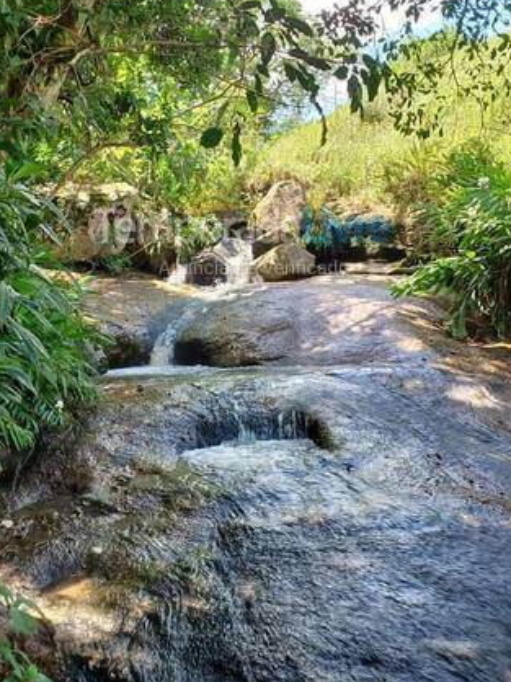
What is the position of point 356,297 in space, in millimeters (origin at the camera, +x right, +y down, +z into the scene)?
(1054, -457, 7219)

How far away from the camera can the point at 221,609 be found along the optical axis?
2645 mm

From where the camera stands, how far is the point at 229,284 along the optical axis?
1013cm

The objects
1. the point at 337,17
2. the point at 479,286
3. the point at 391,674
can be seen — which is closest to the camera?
the point at 391,674

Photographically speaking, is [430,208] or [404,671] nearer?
[404,671]

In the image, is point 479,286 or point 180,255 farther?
point 180,255

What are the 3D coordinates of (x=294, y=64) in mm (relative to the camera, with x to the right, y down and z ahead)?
(117, -823, 2022)

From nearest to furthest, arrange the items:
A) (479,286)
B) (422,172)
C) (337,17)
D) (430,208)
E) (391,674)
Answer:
(391,674)
(337,17)
(479,286)
(430,208)
(422,172)

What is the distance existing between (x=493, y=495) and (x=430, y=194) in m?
6.28

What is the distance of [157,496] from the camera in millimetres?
3468

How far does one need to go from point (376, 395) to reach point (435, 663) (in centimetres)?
252

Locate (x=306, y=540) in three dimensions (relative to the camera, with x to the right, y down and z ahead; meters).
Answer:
(0.22, 0.88, 3.10)

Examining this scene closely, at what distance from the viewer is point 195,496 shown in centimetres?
344

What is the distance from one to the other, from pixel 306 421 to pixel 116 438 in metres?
1.19

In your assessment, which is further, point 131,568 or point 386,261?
point 386,261

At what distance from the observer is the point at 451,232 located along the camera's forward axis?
6.99 m

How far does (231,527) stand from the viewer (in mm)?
3173

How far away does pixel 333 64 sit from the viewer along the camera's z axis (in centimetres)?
200

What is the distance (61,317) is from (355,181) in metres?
8.16

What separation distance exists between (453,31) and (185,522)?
14.2ft

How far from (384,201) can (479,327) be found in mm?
4412

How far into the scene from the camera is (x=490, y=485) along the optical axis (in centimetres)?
381

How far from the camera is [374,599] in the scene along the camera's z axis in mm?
2730
